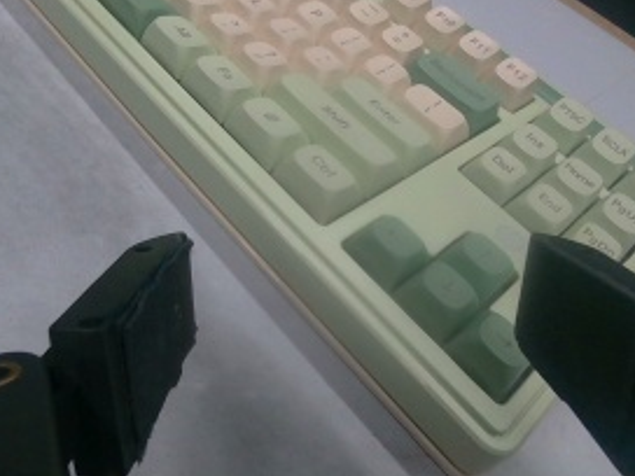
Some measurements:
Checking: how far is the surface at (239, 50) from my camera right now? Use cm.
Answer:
Roughly 17.1 cm
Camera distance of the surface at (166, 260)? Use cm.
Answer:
Roughly 8.4 cm
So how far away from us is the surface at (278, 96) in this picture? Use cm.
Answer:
Roughly 16.2 cm
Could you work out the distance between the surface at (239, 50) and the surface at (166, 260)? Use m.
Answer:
Roughly 0.110 m
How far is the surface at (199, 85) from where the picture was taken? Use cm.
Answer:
Roughly 15.8 cm
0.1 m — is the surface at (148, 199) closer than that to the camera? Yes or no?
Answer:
No
